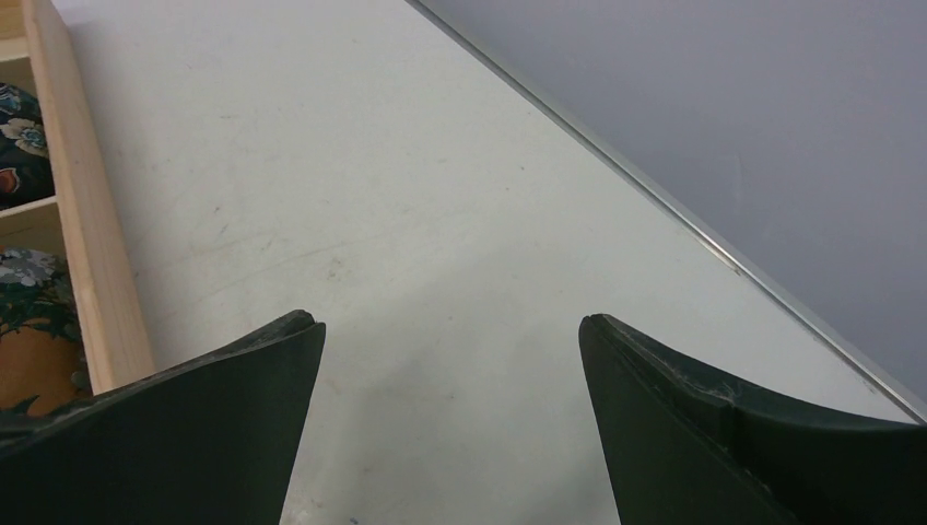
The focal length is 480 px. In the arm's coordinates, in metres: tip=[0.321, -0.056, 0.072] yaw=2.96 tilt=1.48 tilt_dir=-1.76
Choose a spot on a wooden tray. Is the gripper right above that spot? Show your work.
Wooden tray: pixel (66, 224)
Where the gripper would land: (437, 396)
Gap right in the image ≈ -0.149 m
Gap up in the image ≈ 0.047 m
Image right, in the arm's axes = (cos(yaw), sin(yaw)) = (cos(2.96), sin(2.96)) = (-0.984, 0.181)
Image up, in the arm's axes = (-sin(yaw), cos(yaw)) = (-0.181, -0.984)
Move = gap right · image right + gap up · image up = -0.149 · (-0.984, 0.181) + 0.047 · (-0.181, -0.984) = (0.138, -0.073) m
New position = tip + move = (0.321, -0.056) + (0.138, -0.073) = (0.459, -0.129) m
Length of the move = √(0.138² + (-0.073)²) = 0.156 m
Lined up (within 0.02 m)? 0.156 ≥ 0.02, so no
